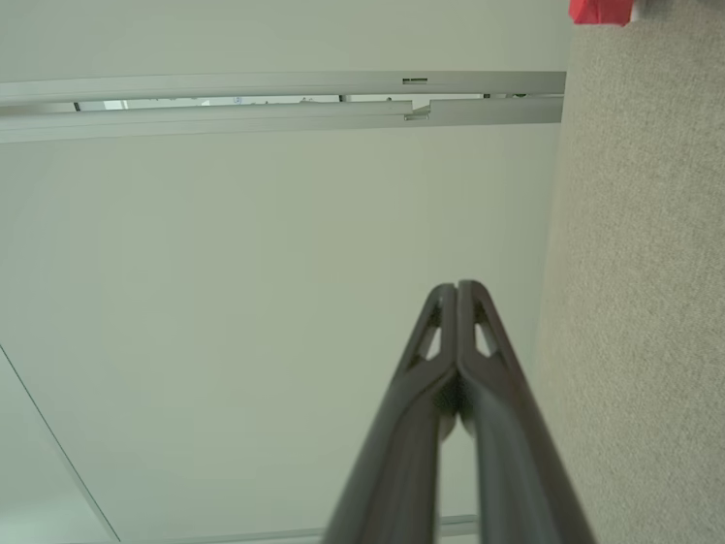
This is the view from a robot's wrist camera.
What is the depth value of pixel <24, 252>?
Roughly 85.7cm.
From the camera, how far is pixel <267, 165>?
I'd estimate 75.0cm.
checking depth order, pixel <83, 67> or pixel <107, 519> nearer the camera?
Looks like pixel <83, 67>.
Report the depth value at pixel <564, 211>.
Depth: 36.1cm.
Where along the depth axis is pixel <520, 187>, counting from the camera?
It's roughly 72.5cm from the lens.
